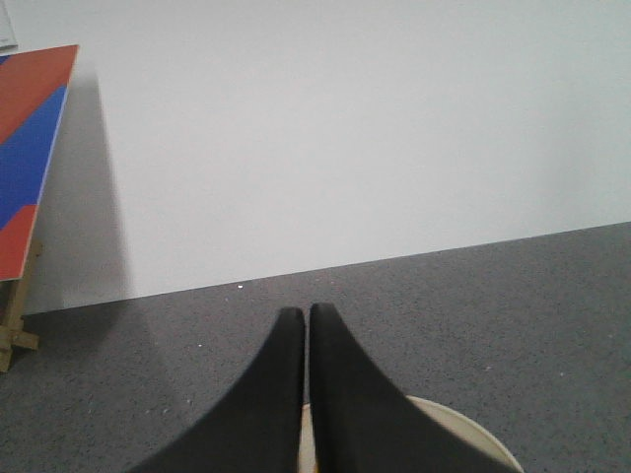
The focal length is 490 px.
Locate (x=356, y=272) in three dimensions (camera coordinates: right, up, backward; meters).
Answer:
(0.073, -0.077, -0.673)

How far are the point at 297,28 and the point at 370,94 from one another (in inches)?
4.86

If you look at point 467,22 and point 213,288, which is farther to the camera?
point 213,288

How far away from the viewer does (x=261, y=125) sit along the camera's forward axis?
644 mm

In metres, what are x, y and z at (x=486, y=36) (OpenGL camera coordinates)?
(0.229, 0.226, -0.616)

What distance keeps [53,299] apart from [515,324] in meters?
0.62

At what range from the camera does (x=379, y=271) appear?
26.18 inches

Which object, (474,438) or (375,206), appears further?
(375,206)

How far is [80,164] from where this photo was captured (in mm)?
654

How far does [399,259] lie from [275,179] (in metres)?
0.21

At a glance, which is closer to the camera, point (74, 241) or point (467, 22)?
point (467, 22)

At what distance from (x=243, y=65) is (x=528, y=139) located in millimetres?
389

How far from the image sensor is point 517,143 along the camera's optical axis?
2.158 ft

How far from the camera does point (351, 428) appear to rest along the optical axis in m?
0.06

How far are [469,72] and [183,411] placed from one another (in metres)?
0.52

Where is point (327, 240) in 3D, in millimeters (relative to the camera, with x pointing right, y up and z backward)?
(34, -34, -696)

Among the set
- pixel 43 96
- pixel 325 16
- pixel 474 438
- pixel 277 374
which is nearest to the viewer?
pixel 277 374

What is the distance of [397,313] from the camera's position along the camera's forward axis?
556 mm

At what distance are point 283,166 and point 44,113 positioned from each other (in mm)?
286

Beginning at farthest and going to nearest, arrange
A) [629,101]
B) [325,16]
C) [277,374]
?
[629,101] > [325,16] > [277,374]

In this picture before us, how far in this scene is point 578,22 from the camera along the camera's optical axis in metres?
0.61

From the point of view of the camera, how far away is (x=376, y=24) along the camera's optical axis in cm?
60.8

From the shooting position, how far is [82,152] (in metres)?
0.65
